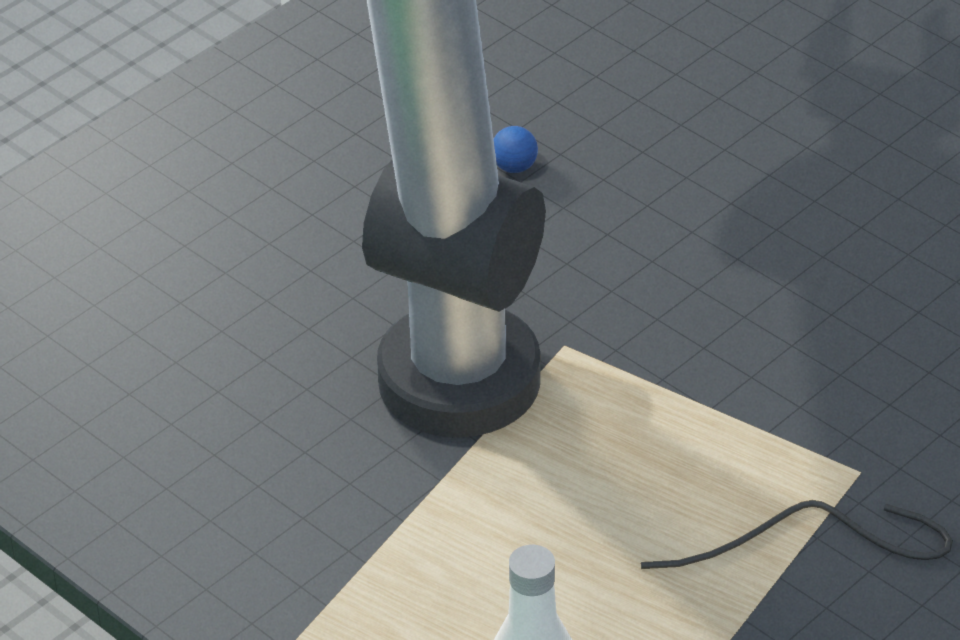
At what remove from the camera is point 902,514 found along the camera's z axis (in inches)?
94.37

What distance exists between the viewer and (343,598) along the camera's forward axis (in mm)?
2350

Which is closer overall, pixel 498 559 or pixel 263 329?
pixel 498 559

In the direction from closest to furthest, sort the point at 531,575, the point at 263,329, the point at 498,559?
the point at 531,575 < the point at 498,559 < the point at 263,329

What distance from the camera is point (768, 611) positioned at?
7.656ft

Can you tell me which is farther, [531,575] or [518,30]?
[518,30]

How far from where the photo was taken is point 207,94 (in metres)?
2.792

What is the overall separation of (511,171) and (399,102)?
44.4cm

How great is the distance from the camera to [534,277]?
260.7 cm

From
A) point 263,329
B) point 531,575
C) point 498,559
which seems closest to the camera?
point 531,575

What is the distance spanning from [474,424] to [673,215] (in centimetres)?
31.1

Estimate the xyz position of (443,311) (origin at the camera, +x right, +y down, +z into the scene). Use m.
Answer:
(-0.028, -0.006, 2.415)

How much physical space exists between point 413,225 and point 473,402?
0.540ft

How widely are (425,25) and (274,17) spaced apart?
0.704 m

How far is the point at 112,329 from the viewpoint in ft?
8.436

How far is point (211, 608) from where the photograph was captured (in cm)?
234.7

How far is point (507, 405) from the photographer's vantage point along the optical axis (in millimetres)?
2460

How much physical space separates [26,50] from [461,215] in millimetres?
1907

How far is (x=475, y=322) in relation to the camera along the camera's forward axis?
2424 millimetres

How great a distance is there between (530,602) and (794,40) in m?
0.914

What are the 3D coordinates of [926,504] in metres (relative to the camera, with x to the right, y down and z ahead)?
(0.338, 0.140, 2.410)

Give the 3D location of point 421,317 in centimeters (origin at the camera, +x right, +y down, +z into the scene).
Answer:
(-4.5, -0.2, 243.2)

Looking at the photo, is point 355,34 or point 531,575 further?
point 355,34
